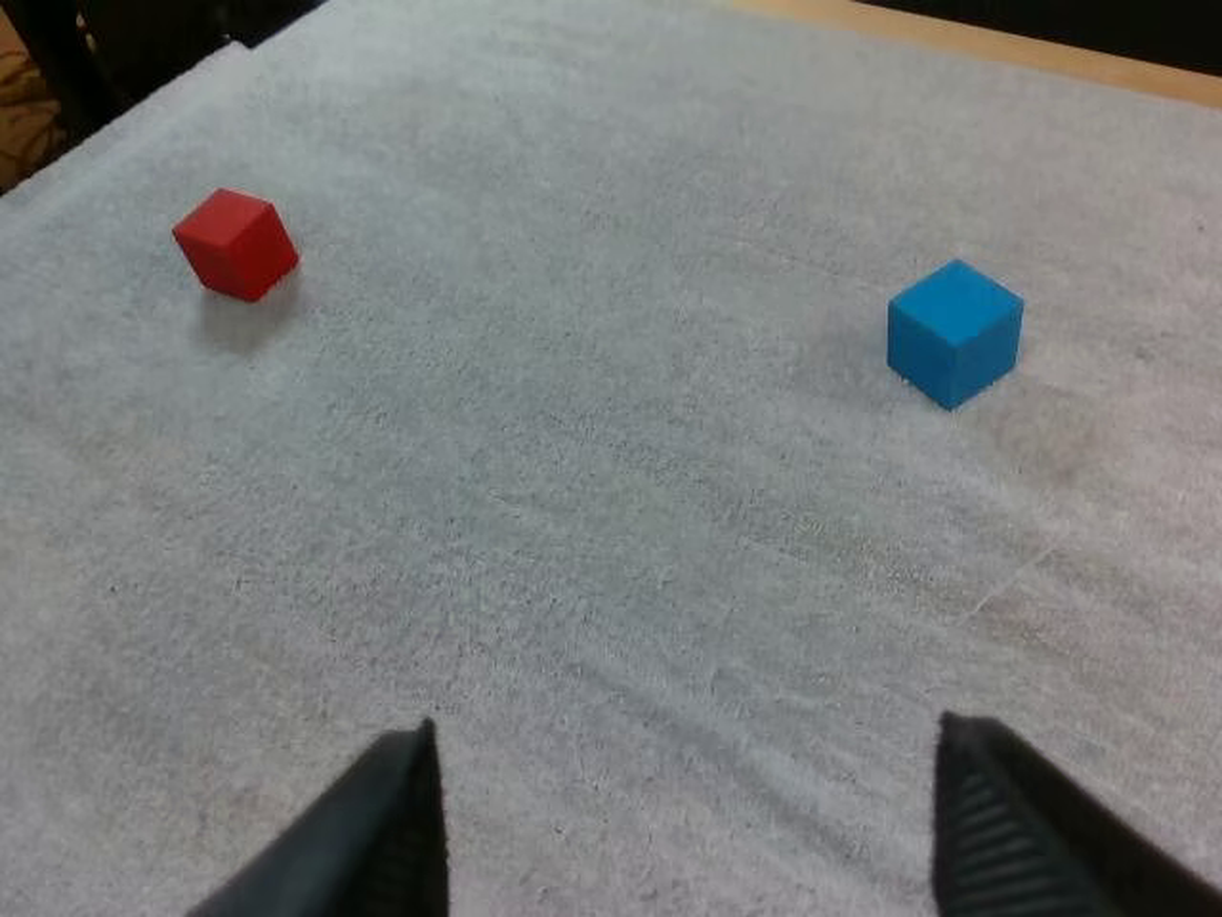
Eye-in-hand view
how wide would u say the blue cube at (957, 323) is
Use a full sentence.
The real width of the blue cube at (957, 323) is roughly 5.9 centimeters.
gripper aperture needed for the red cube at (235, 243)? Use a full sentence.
Measured across, the red cube at (235, 243) comes to 5.7 centimeters.
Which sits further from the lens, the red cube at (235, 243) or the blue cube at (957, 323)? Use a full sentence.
For the blue cube at (957, 323) versus the red cube at (235, 243), the deeper object is the red cube.
